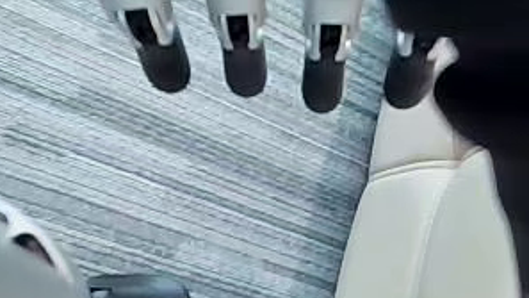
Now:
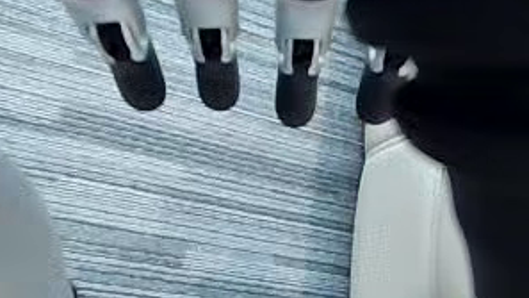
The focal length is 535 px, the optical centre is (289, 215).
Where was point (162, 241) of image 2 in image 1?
[158, 231]
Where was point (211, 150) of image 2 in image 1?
[218, 150]
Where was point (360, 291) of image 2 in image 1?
out of view
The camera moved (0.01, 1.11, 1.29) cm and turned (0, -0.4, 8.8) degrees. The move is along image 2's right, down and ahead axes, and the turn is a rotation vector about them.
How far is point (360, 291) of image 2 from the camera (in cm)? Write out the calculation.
Match in image 1: out of view, so can't triangulate
Depth by eye ≈ 58.9 cm
